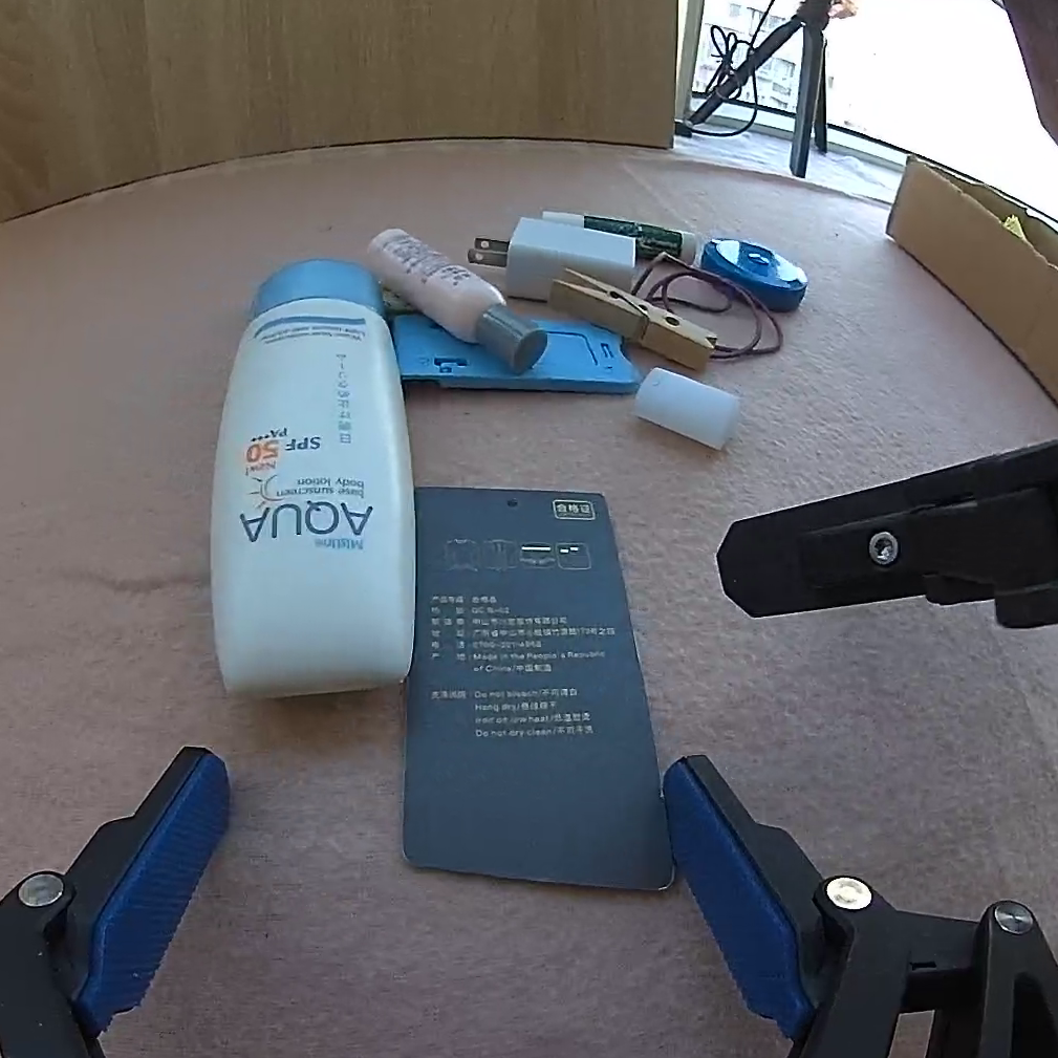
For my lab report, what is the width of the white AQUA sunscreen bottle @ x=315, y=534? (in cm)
Close to 4.4 centimetres.

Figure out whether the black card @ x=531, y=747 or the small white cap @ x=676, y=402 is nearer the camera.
It's the black card.

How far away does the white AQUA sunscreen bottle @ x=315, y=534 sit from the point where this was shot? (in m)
Close to 0.128 metres.

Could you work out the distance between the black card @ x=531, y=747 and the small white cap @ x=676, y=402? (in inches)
Best guess: 4.3 inches.

